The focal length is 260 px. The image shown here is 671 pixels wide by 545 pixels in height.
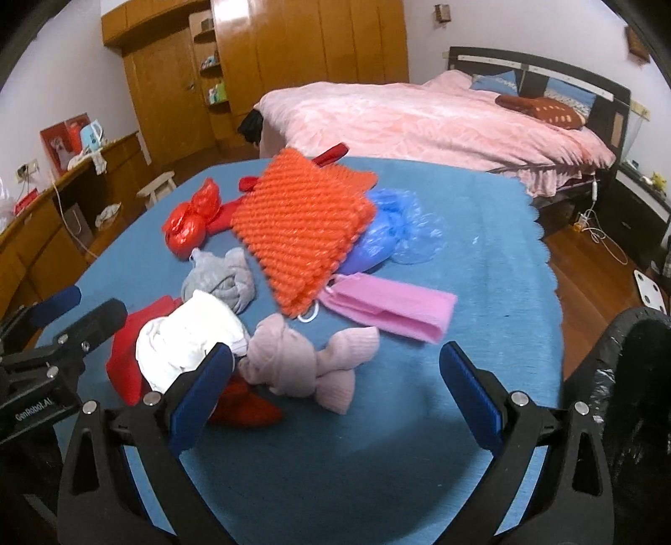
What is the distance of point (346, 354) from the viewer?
125mm

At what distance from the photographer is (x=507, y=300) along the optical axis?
0.163 m

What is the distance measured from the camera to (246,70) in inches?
78.85

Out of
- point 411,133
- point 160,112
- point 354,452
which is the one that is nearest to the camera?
point 354,452

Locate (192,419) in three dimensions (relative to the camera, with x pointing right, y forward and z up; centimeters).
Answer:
(-4.8, 6.5, -4.8)

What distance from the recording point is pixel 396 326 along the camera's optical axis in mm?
146

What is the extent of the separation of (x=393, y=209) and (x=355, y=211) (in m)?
0.064

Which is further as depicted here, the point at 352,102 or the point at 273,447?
the point at 352,102

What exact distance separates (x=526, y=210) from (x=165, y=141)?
151.23 inches

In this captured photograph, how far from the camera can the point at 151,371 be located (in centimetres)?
10.1

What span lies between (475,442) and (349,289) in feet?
0.395

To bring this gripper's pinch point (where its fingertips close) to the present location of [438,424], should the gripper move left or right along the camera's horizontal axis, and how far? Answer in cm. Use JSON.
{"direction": "right", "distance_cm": 5.3}

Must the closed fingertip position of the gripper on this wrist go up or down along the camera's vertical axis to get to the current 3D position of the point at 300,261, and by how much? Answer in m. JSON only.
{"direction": "up", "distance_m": 0.045}

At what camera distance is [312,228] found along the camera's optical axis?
0.168 metres

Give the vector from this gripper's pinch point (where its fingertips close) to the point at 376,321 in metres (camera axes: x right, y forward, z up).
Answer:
(0.023, 0.025, 0.008)

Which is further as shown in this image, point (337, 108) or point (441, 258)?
point (337, 108)

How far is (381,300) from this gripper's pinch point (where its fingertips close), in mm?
40

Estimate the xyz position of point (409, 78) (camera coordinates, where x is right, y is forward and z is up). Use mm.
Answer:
(970, 2601, 2639)

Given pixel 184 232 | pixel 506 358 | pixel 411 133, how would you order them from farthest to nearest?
pixel 411 133
pixel 184 232
pixel 506 358

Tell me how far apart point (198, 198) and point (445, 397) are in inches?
11.06

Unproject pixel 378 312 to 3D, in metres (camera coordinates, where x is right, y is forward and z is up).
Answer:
(0.025, 0.155, -0.023)

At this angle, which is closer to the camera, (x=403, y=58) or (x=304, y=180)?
(x=304, y=180)

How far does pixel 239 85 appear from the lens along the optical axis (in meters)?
2.108

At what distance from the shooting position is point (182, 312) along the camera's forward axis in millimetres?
125

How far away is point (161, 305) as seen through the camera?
0.553 ft

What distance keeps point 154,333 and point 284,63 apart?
3.135 metres
